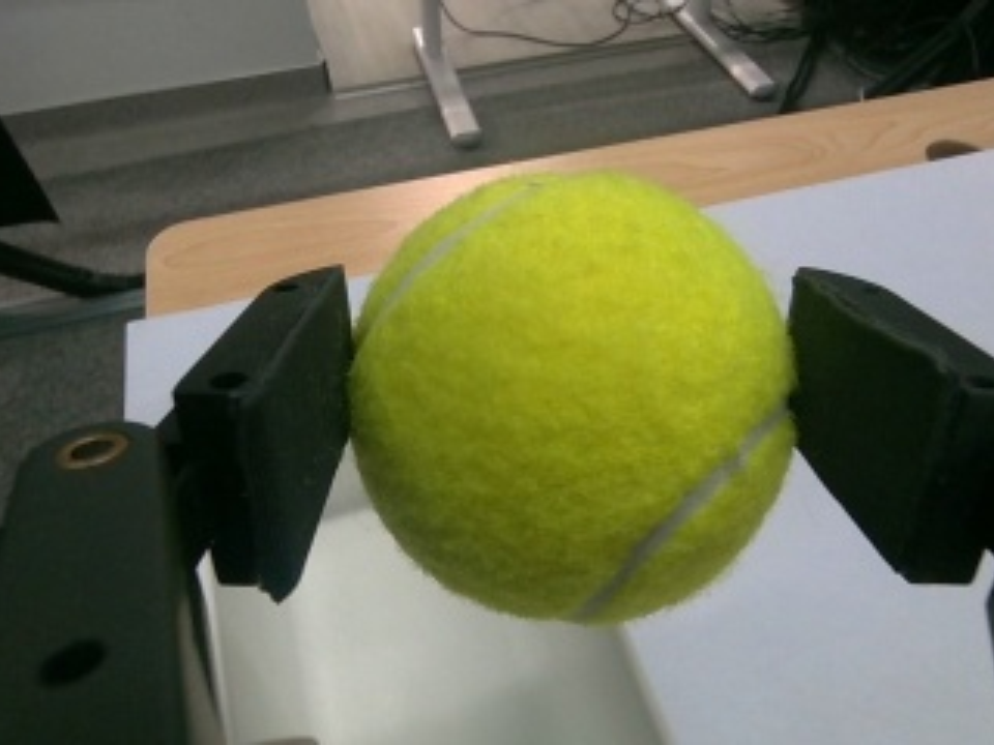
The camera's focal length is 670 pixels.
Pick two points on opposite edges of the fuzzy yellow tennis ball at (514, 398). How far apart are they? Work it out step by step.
Actual size ≈ 6.5 cm
Edge pixels: (352, 398), (787, 398)
Apparent size = 787 - 352 = 435 px
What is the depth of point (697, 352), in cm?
9.0
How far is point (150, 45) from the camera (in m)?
1.46
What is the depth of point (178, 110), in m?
1.55
